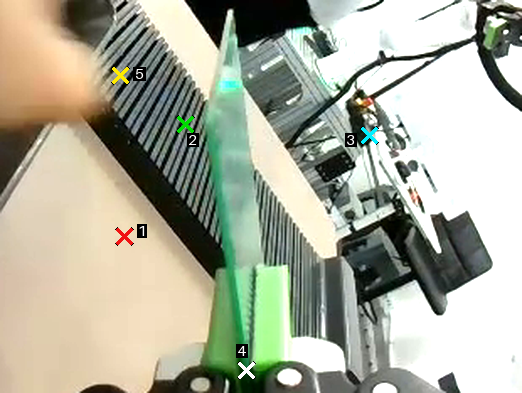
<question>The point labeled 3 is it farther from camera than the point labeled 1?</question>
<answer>yep</answer>
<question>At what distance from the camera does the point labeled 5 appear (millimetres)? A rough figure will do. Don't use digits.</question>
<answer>four hundred seventy-six millimetres</answer>
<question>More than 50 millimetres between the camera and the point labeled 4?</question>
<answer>yep</answer>
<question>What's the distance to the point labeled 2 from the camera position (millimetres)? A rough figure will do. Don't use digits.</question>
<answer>five hundred forty-five millimetres</answer>
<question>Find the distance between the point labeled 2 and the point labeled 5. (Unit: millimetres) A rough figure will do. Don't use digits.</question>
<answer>eighty-nine millimetres</answer>
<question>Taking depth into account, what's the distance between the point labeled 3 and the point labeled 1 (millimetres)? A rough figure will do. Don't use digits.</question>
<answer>two thousand one hundred seventeen millimetres</answer>
